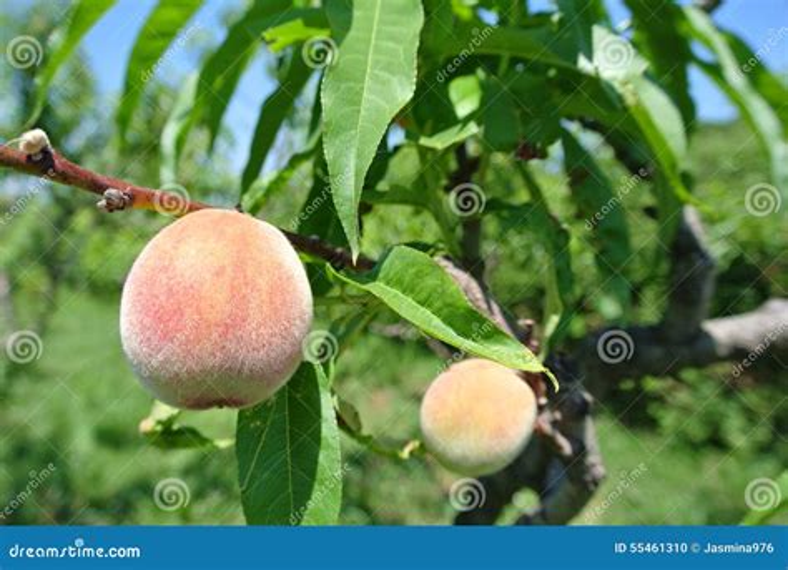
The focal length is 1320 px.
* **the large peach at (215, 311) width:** 2.6 inches
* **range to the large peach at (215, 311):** 16.5 inches
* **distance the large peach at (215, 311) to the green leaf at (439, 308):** 2.8 inches
